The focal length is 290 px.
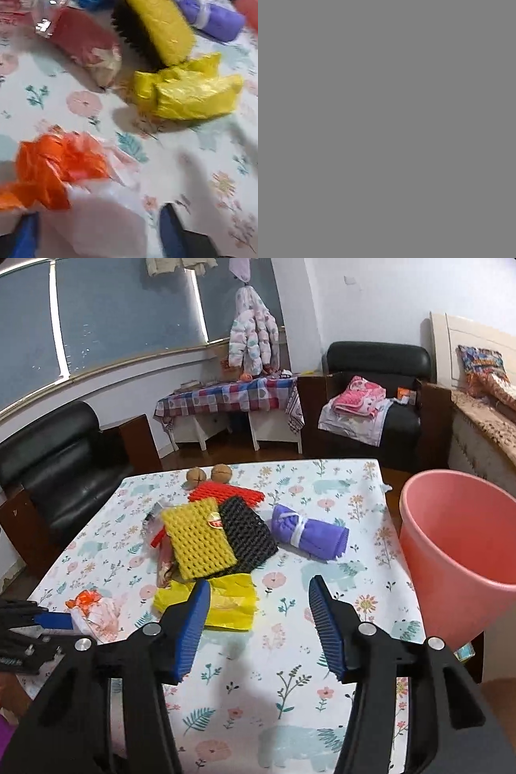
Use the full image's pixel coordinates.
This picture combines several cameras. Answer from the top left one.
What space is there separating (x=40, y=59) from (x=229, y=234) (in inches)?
6.90

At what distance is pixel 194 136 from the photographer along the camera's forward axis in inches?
8.13

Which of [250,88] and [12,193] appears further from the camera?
[250,88]

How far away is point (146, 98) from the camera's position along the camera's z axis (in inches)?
7.59

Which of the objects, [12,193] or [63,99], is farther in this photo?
[63,99]

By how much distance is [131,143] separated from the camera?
0.595 ft

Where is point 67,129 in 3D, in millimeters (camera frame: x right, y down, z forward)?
(-37, 0, 170)

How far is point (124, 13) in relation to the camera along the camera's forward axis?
19.0 cm

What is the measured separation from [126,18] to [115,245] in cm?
14.9

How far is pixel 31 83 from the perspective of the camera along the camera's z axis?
17.8cm

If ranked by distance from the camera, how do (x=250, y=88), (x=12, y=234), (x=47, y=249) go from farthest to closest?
(x=250, y=88), (x=47, y=249), (x=12, y=234)

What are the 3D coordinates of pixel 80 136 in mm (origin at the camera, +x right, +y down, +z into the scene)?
(-22, 3, 129)

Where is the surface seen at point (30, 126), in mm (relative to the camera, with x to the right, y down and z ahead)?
(-57, -2, 162)

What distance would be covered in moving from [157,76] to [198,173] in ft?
0.239

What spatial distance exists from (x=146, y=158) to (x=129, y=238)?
0.072 m

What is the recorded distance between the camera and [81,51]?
193 mm

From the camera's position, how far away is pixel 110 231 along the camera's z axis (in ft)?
0.359

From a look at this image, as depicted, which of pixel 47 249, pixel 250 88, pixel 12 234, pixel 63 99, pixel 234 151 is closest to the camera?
pixel 12 234

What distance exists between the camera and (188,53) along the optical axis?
212 mm

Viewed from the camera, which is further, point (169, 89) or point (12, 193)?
point (169, 89)

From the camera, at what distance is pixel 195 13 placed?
11.15 inches

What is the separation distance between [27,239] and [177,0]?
0.271 metres

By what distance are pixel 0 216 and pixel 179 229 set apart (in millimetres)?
86
